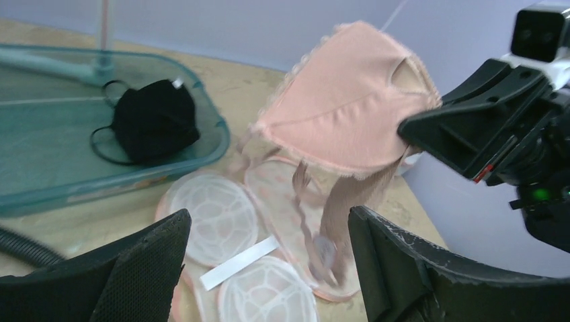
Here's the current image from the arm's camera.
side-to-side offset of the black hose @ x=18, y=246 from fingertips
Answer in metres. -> In the left-right direction, the black hose @ x=18, y=246 is displaced from the claw by 0.293 m left.
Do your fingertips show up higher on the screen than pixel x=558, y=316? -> Yes.
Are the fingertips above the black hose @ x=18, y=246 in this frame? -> Yes.
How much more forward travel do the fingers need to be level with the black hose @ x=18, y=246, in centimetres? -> The approach-axis offset between the TCP and the black hose @ x=18, y=246 is 6.5 cm.
